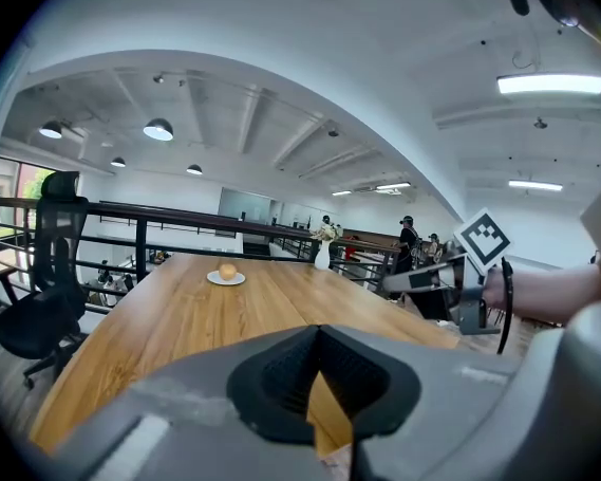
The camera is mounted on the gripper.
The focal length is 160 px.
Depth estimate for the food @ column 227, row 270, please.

60 cm

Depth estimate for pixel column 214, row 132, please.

437 cm

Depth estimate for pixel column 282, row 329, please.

39 cm

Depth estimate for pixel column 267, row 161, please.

594 cm

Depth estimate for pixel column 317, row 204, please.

649 cm

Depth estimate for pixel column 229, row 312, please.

42 cm

